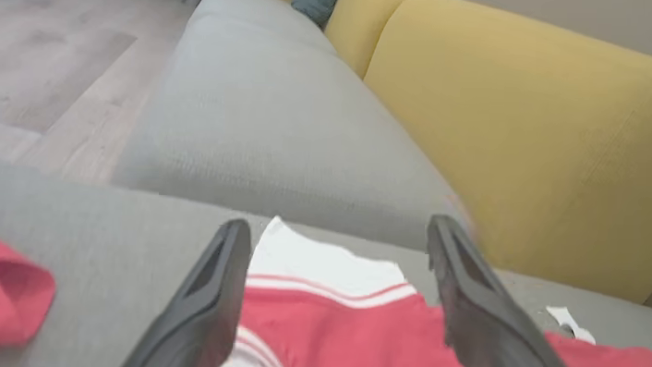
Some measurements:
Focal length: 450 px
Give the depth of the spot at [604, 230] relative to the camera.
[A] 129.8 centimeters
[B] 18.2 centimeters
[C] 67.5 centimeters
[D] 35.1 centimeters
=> C
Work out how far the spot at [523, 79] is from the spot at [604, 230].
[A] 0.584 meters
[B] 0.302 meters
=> B
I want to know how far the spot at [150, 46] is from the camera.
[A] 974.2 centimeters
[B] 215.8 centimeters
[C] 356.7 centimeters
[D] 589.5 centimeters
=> B
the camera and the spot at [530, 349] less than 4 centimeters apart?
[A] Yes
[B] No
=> B
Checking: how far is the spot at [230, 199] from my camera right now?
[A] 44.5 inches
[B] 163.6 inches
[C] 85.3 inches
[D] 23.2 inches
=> D
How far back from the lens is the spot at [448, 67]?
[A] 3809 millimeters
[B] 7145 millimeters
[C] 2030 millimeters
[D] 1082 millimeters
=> D
